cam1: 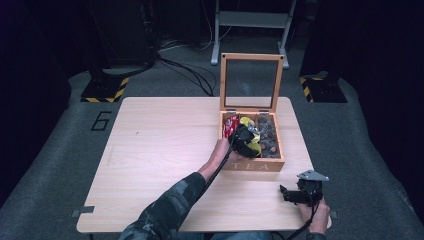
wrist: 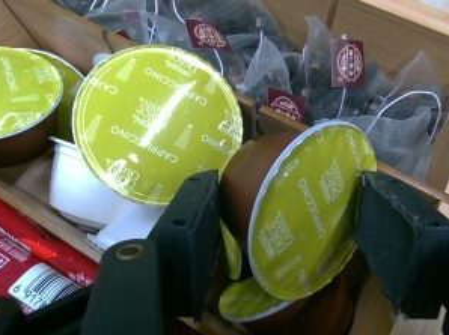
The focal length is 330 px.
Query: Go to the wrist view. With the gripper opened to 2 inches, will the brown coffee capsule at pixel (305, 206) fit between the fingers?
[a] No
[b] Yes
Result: b
